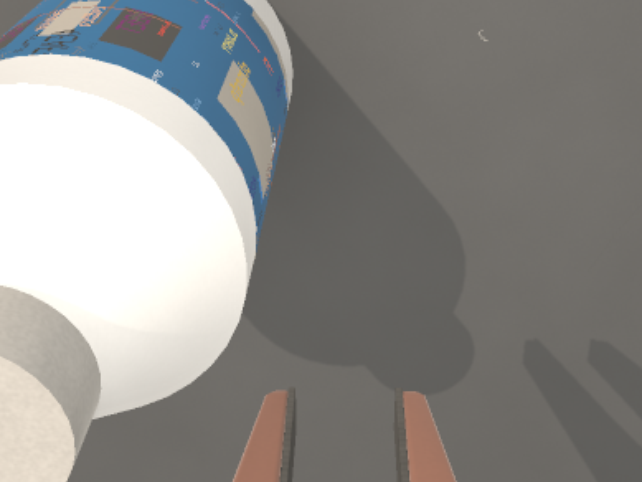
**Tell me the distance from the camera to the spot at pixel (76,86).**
approximately 14.5 cm

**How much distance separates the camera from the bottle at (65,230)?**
approximately 13.5 cm

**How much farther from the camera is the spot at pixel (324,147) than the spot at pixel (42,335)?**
approximately 12.7 cm

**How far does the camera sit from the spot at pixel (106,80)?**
approximately 15.0 cm

